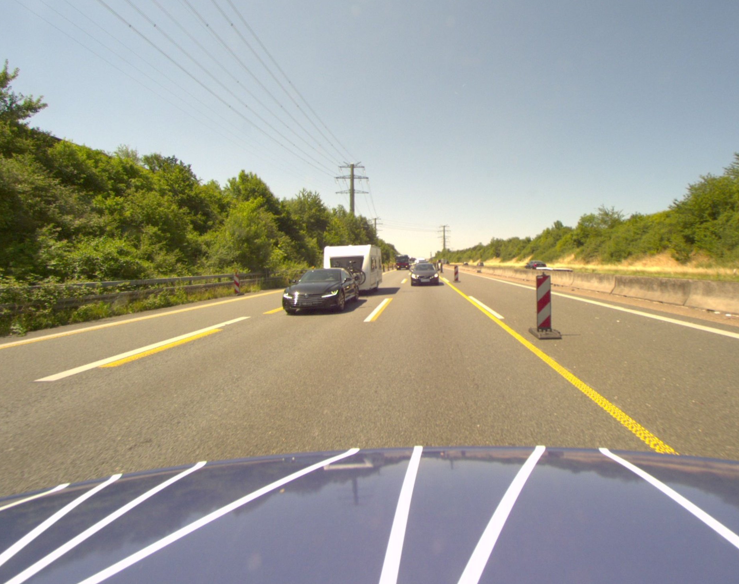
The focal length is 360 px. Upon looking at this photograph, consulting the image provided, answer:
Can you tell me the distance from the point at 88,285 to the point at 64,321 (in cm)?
230

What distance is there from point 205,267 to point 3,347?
48.7 feet

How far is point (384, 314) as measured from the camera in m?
11.6

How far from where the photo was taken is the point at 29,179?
16328 mm

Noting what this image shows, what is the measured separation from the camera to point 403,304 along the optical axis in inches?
554

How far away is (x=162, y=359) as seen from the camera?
7444 millimetres

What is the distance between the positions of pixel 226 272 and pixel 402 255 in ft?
171

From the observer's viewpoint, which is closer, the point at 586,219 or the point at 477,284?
the point at 477,284

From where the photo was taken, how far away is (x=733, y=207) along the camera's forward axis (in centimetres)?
3280

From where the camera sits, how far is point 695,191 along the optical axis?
35533 millimetres

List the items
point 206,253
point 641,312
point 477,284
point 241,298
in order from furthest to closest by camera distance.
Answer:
point 206,253, point 477,284, point 241,298, point 641,312

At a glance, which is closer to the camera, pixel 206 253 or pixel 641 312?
pixel 641 312

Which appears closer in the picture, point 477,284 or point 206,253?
point 477,284

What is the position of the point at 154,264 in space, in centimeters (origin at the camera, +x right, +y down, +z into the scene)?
(-1027, -141, 1934)

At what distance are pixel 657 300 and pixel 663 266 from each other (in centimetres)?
3659

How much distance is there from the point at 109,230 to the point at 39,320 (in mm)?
8170

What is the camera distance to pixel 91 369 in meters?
7.06

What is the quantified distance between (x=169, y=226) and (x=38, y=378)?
60.3 feet

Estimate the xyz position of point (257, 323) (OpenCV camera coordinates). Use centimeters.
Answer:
(-312, 88, 1121)

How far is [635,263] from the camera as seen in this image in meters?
43.5

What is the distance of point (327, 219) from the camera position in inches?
2748

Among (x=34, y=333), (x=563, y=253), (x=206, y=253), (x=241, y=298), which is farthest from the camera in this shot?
(x=563, y=253)

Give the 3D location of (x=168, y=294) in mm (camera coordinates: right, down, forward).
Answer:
(-8203, 44, 16572)
